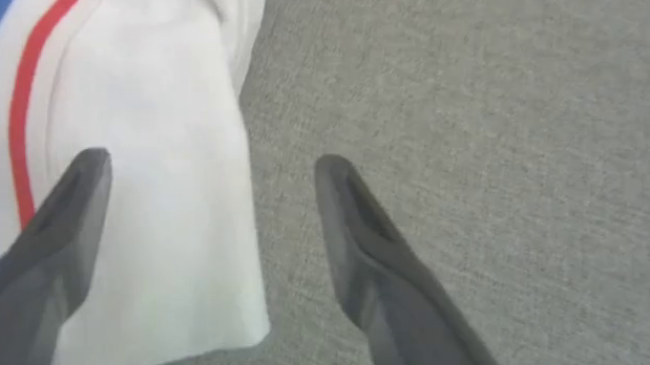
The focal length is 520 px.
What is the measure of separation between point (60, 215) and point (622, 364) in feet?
0.47

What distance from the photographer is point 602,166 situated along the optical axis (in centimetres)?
18.2

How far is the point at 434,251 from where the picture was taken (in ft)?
0.51

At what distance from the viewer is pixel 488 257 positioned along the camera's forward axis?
158mm

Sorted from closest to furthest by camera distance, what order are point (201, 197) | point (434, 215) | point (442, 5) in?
1. point (201, 197)
2. point (434, 215)
3. point (442, 5)

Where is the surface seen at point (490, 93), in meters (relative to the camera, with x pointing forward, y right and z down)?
(0.182, 0.052, -0.029)

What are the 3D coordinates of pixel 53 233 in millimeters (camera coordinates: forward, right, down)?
(80, -45, 9)

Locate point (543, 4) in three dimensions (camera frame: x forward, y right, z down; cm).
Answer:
(20.7, 7.9, -6.6)

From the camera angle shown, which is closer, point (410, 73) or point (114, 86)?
point (114, 86)

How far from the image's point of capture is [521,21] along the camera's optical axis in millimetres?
201

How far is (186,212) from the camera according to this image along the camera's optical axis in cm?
12.8

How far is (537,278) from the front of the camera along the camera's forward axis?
0.524 feet

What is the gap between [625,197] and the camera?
17.9 centimetres

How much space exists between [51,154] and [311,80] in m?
0.08

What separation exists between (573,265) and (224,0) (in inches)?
4.81

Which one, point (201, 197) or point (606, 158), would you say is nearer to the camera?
point (201, 197)

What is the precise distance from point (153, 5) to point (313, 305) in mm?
97

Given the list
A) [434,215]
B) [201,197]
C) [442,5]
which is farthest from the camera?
[442,5]

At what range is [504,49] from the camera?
19.3cm

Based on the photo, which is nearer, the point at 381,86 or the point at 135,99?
the point at 135,99

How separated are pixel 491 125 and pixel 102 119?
0.12 metres

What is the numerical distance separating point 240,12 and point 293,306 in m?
0.09

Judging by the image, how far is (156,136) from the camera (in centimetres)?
13.3
